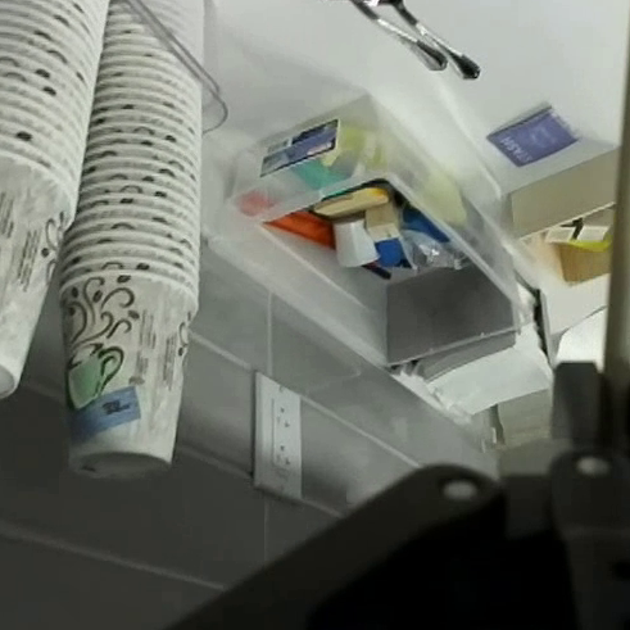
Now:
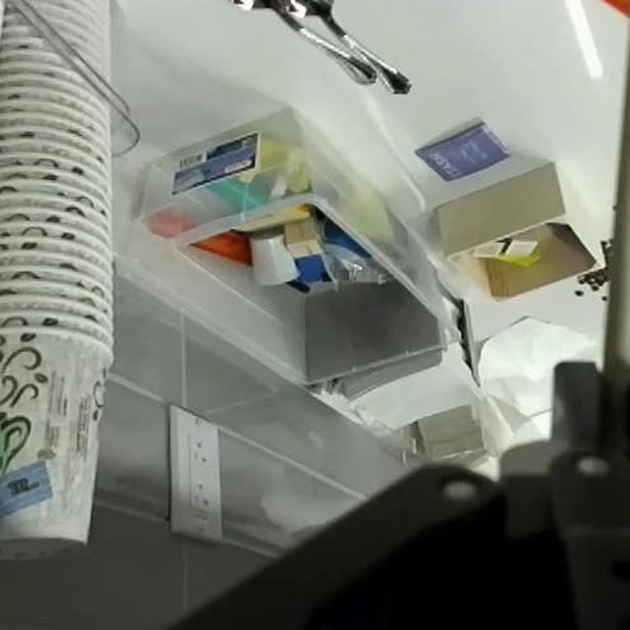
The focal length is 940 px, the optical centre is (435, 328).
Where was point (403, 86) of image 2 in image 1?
[472, 71]
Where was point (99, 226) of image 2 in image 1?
[188, 187]
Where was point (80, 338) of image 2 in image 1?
[168, 282]
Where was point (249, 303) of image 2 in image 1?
[333, 285]
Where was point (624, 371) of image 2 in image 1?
on the gripper
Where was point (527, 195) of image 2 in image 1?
[594, 179]
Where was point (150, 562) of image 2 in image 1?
[234, 511]
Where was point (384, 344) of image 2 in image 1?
[460, 326]
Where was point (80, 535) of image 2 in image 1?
[164, 455]
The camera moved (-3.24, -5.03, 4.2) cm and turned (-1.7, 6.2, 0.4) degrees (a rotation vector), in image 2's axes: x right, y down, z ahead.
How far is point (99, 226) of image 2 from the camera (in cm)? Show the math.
In image 1: (188, 187)
Lens distortion: small
With the camera's turn undone = (188, 187) rotated by (1.7, -6.2, -0.4) degrees = (73, 155)
Parallax in y = 155 − 226 = -71 px
Pixels from centre = 155 − 328 = -173 px
Depth = (focal length × move down − pixels from centre × move ahead) ÷ parallax = (940 × (-5.03) − (-173) × 4.2) ÷ (-71) = (-4728.2 − (-726.6)) ÷ (-71) = -4001.6 ÷ (-71) = 56.4 cm
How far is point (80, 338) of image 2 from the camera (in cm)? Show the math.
In image 1: (168, 282)
Lens distortion: small
With the camera's turn undone = (168, 282) rotated by (1.7, -6.2, -0.4) degrees = (53, 254)
Parallax in y = 254 − 338 = -84 px
Pixels from centre = 254 − 328 = -74 px
Depth = (focal length × move down − pixels from centre × move ahead) ÷ parallax = (940 × (-5.03) − (-74) × 4.2) ÷ (-84) = (-4728.2 − (-310.8)) ÷ (-84) = -4417.4 ÷ (-84) = 52.6 cm
